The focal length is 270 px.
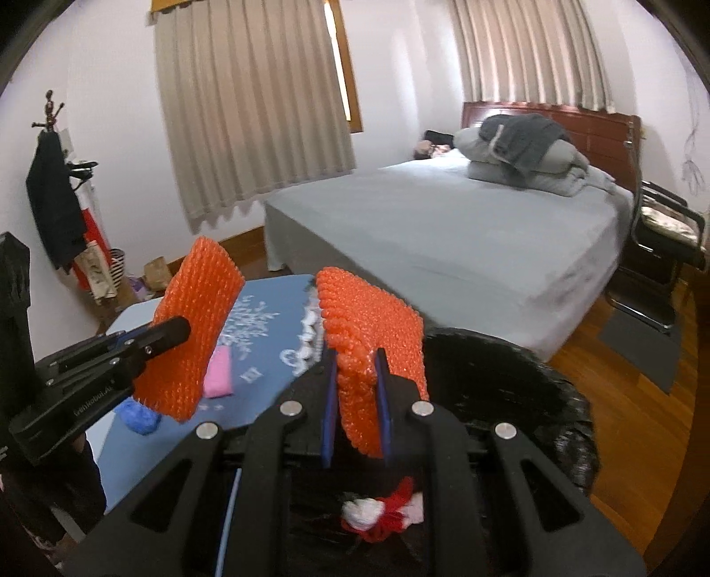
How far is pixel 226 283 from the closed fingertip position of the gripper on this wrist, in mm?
123

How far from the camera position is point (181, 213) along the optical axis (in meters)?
1.829

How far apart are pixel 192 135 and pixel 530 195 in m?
2.253

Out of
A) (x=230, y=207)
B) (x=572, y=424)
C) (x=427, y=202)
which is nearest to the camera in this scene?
(x=572, y=424)

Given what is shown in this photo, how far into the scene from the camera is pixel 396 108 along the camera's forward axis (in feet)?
7.779

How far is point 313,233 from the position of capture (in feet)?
3.287

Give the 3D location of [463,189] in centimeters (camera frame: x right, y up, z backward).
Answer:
(51.7, 49.3, -118.8)

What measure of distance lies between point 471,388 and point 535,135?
49.86 inches

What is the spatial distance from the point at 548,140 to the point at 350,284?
1.382 meters

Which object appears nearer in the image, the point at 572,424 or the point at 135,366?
the point at 135,366

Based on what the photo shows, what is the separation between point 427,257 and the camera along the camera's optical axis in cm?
62.8

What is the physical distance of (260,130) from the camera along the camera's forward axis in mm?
1811

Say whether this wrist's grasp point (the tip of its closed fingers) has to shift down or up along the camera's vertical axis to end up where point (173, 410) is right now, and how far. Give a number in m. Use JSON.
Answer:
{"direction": "down", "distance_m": 0.045}

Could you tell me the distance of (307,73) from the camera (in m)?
1.728

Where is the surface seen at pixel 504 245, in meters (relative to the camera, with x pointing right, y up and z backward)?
(0.385, 0.118, -0.626)

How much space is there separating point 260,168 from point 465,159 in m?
1.684

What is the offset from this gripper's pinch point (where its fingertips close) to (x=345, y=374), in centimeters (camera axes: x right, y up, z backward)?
(-0.6, -0.1, 1.1)

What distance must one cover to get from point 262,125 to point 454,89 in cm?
197.2

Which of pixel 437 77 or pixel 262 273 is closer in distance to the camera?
pixel 262 273

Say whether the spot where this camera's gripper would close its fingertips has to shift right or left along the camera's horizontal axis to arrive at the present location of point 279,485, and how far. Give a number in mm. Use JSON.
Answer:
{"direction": "left", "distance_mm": 19}

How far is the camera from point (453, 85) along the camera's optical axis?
2.119m

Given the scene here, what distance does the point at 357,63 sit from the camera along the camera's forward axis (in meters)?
1.947

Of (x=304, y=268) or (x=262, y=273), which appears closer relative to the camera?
(x=304, y=268)

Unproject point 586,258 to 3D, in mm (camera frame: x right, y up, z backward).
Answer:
(725, 101, -623)

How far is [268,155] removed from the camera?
1939 millimetres

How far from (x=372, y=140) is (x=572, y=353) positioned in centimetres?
247.5

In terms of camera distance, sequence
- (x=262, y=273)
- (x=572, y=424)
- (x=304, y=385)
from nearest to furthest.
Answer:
(x=304, y=385) → (x=572, y=424) → (x=262, y=273)
